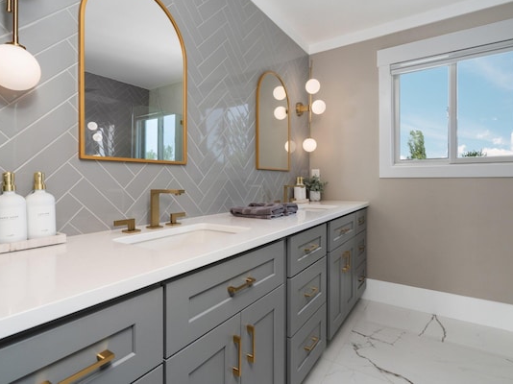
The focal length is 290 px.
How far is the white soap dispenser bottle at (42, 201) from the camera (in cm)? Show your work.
Edges: (39, 171), (42, 237)
True span: about 20.9 cm
Apparent span = sqrt((42 - 39)^2 + (237 - 171)^2) = 66 px
Distance = focal length * true span / apparent span = 290 * 20.9 / 66 = 91.8 cm
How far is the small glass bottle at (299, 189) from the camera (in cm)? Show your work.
Edges: (299, 176), (300, 201)
True span: about 22.7 cm
Apparent span = sqrt((300 - 299)^2 + (201 - 176)^2) = 25 px
Distance = focal length * true span / apparent span = 290 * 22.7 / 25 = 263.3 cm
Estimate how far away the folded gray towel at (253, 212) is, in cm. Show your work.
Edges: (229, 211), (283, 210)
True span: about 29.8 cm
Apparent span = sqrt((283 - 229)^2 + (211 - 210)^2) = 54 px
Distance = focal length * true span / apparent span = 290 * 29.8 / 54 = 160.0 cm
